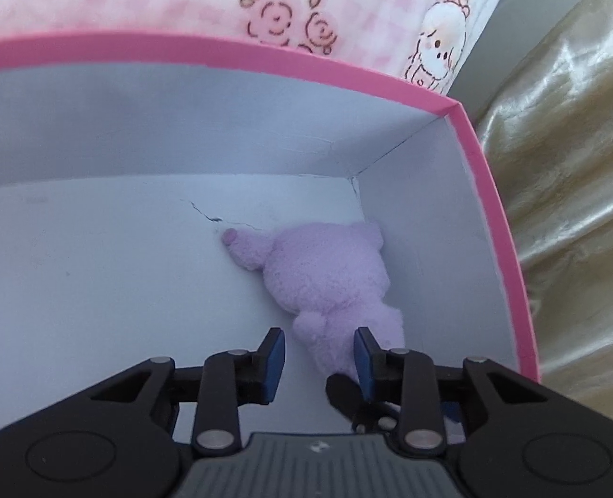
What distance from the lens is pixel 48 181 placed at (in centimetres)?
16.2

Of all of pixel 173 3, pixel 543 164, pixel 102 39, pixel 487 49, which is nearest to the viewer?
pixel 102 39

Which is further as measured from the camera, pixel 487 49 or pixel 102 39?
pixel 487 49

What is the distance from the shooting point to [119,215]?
7.12 inches

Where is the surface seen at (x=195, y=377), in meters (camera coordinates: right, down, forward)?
(-0.031, 0.036, 0.091)

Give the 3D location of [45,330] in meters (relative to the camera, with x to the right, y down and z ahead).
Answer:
(-0.135, 0.041, 0.143)

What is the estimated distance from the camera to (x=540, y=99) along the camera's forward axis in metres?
0.40

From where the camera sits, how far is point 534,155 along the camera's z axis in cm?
48.4

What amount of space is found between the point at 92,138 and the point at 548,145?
601mm

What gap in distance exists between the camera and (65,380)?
14.1cm

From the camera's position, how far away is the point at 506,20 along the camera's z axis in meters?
0.52

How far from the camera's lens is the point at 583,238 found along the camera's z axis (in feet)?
1.42

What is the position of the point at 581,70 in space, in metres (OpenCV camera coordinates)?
(0.381, -0.252, 0.333)

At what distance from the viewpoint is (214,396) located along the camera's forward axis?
0.250ft

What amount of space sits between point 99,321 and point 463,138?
223mm

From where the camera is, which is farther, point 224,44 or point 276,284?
point 276,284

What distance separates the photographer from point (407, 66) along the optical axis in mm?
273

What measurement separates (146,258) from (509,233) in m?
0.20

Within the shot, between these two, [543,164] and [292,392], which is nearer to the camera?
[292,392]

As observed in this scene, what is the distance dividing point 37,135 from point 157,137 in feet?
0.21

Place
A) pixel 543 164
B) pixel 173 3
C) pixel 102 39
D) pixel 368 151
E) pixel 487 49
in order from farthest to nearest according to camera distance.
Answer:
pixel 487 49, pixel 543 164, pixel 368 151, pixel 173 3, pixel 102 39

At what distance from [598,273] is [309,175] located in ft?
1.62

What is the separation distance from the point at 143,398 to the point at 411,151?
20.4 centimetres
